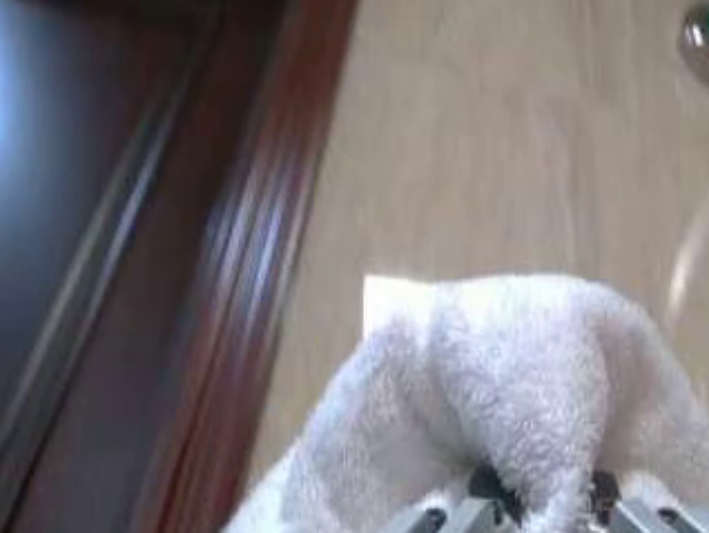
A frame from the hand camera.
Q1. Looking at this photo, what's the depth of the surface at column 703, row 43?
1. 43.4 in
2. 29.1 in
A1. 2

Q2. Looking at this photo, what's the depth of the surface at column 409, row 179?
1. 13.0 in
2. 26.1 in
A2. 2

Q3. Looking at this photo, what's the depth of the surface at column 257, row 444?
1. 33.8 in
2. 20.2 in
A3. 2

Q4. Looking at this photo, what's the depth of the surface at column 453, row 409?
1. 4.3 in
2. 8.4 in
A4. 2

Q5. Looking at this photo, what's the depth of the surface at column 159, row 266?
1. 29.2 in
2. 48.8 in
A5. 1

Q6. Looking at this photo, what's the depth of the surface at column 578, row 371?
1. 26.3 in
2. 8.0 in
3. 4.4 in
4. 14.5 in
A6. 2

